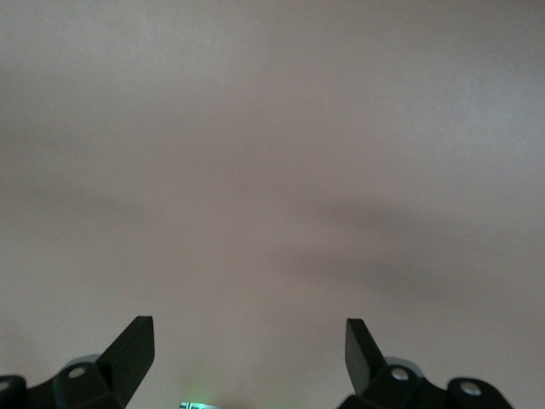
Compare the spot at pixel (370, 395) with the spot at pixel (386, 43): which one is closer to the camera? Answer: The spot at pixel (370, 395) is closer to the camera.
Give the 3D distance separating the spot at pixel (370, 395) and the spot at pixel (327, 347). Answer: Around 54.0 centimeters, point to point.
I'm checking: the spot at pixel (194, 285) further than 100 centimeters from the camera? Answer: nope
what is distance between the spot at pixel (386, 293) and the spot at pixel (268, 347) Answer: approx 22.9 centimeters
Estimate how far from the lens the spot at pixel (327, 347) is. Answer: 59.2 centimeters, roughly.
